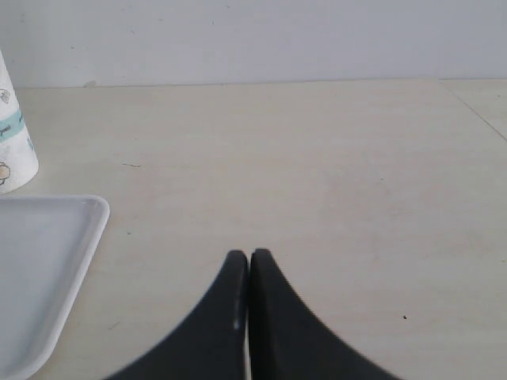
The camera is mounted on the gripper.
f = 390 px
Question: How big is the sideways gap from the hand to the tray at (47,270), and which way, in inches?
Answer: Left: 6.6 inches.

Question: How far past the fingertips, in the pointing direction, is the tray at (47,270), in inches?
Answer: 7.0 inches.

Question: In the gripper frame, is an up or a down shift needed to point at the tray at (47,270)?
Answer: Down.

